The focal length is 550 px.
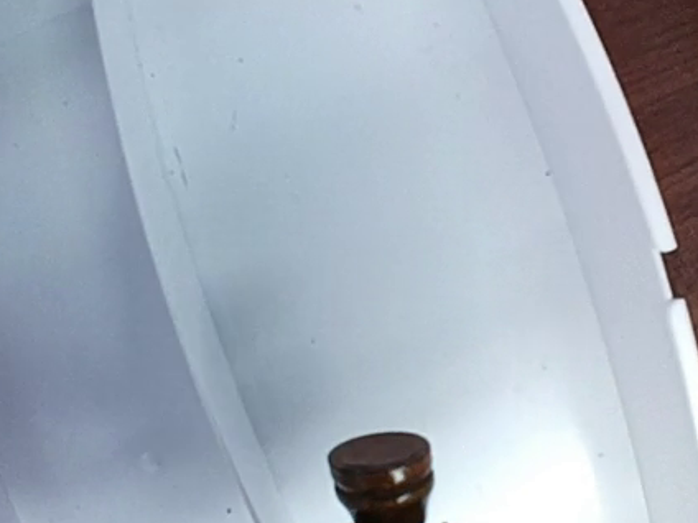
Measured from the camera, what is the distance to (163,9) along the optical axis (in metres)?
0.140

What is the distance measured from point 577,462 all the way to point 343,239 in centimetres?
9.2

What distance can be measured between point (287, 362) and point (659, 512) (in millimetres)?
117

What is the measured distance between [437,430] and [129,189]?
103 mm

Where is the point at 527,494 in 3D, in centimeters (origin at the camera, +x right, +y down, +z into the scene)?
(4.9, 6.6, 14.1)

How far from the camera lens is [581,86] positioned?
4.47 inches

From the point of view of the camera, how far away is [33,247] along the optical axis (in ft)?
0.445

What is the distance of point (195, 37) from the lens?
0.460 feet

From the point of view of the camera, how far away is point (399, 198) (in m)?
0.142

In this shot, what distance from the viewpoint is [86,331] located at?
136 mm

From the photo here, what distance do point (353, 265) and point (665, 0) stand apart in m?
0.142

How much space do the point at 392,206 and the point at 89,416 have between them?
0.325 feet

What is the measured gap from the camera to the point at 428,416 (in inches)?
5.51

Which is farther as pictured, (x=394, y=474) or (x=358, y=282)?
(x=358, y=282)

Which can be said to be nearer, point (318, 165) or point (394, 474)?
point (394, 474)

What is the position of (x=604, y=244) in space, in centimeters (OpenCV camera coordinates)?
(6.4, -0.4, 12.8)

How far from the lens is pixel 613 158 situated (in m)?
0.112

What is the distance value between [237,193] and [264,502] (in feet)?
0.263

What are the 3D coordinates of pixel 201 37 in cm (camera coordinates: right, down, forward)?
(-4.1, -6.1, 14.0)

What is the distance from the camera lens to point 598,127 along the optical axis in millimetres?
113

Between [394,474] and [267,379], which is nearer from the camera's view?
[394,474]
